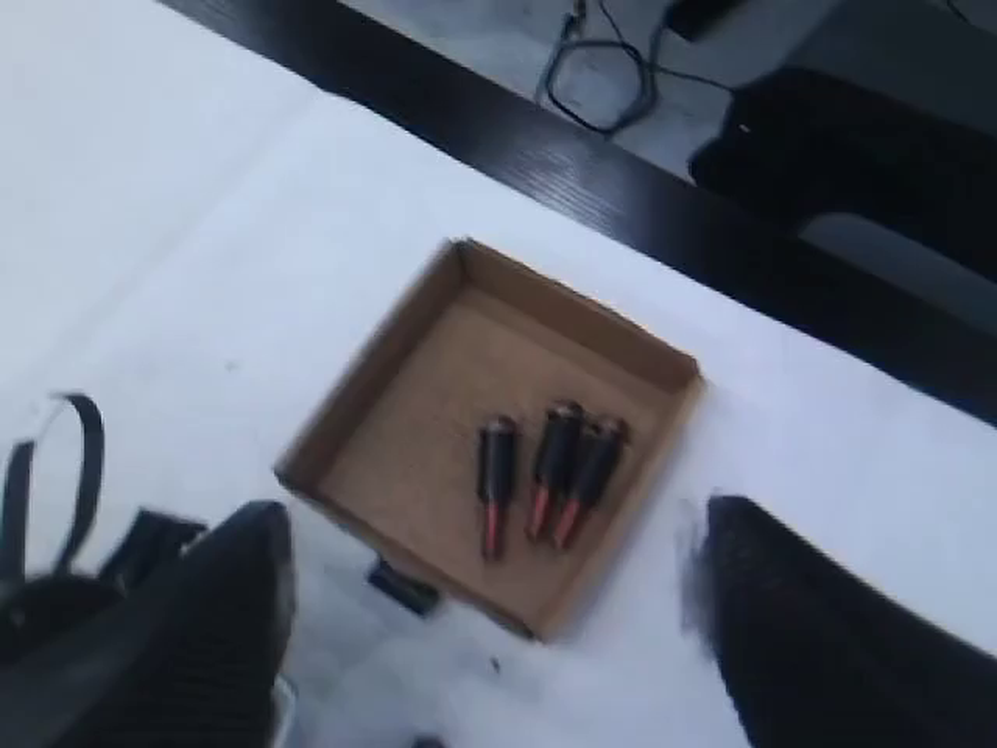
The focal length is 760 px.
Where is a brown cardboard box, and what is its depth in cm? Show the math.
Location: (390, 412)
Endpoints: (411, 572), (579, 293)
Span in pixels = √((579 - 411)² + (572 - 293)²) = 326 px
Physical span ≈ 15.8 cm
Distance from the camera = focal length × physical span / span in pixels = 760 × 15.8 / 326 = 36.8 cm
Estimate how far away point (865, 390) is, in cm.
41.3
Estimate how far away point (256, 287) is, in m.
0.435
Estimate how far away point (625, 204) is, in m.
0.456
